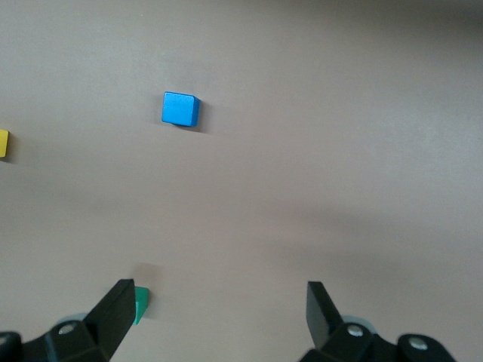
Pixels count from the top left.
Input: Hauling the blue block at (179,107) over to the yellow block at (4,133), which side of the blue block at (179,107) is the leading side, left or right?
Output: left
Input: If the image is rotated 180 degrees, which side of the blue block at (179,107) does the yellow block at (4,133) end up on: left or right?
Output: right
